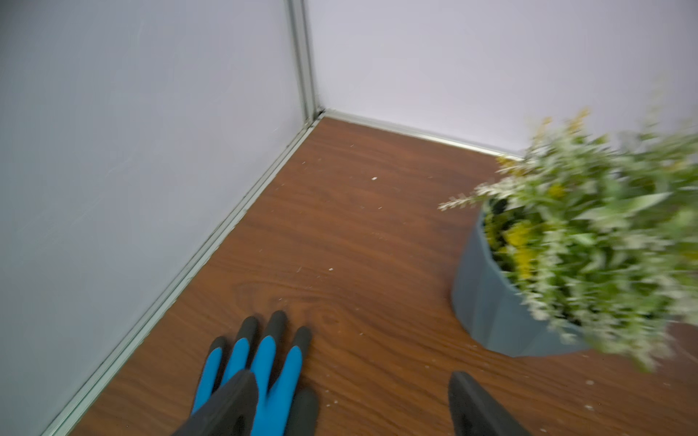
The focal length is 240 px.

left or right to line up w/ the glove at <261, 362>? Left
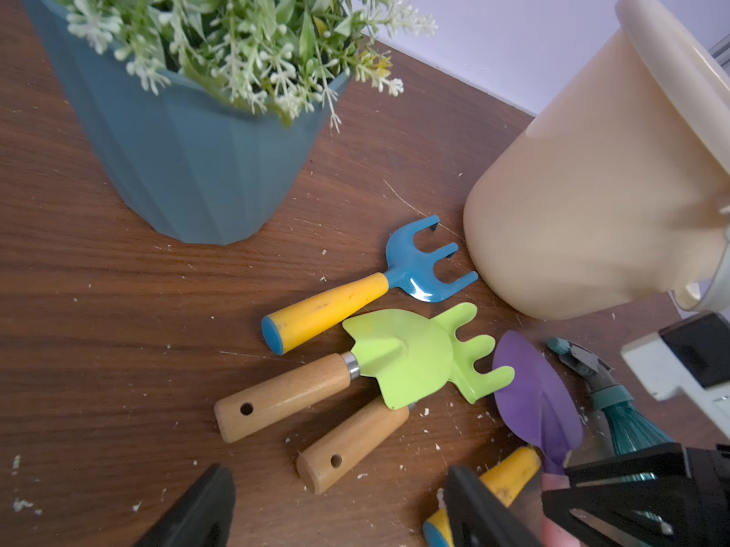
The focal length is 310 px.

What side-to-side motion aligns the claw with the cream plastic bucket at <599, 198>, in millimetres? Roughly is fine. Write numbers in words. Right: one hundred eighty-six millimetres
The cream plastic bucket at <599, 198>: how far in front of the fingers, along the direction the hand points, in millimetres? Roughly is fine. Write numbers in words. One hundred fifty-nine millimetres
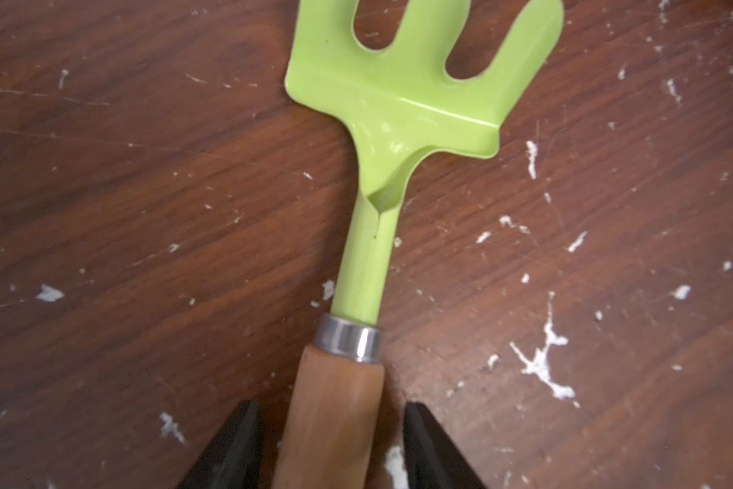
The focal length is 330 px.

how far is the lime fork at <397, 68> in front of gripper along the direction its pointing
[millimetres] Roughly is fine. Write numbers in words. Forty-eight millimetres
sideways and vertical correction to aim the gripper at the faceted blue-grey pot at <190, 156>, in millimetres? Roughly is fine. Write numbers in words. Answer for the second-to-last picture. Left: sixty-one millimetres, up: seventy-eight millimetres
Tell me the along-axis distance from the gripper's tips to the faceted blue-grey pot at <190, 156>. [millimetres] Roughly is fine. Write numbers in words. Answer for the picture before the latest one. Seventy-eight millimetres
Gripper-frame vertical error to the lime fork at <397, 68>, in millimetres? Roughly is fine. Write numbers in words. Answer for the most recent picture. Up: eighty millimetres
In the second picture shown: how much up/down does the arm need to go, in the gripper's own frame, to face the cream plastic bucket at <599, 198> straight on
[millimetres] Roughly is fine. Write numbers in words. Up: forty-seven millimetres
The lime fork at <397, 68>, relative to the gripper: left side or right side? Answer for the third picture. Right
